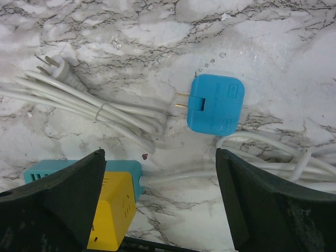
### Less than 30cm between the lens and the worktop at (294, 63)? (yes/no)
Yes

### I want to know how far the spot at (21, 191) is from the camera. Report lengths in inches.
About 3.1in

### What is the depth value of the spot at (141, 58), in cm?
About 23.8cm

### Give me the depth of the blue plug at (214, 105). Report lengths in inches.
About 8.8in

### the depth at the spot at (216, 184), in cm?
About 26.7cm

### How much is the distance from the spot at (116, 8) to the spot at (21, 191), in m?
About 0.216m

